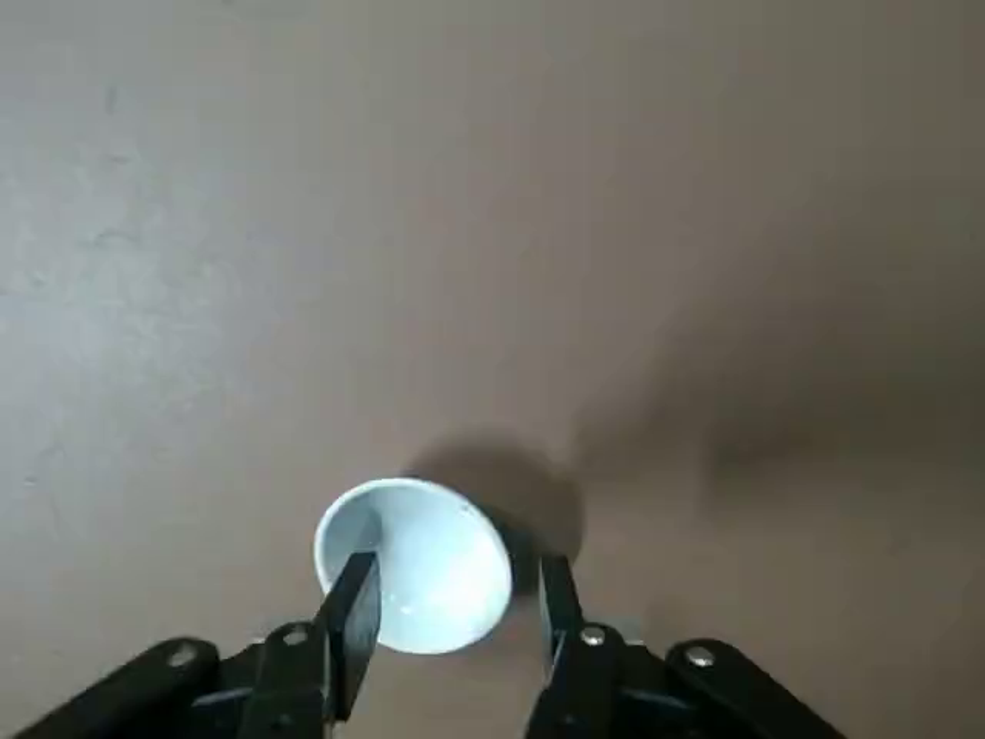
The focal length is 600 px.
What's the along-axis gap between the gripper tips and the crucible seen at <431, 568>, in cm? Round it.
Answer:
5
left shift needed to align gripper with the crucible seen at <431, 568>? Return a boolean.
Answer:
true
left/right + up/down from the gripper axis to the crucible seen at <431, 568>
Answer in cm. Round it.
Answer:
left by 1 / down by 2
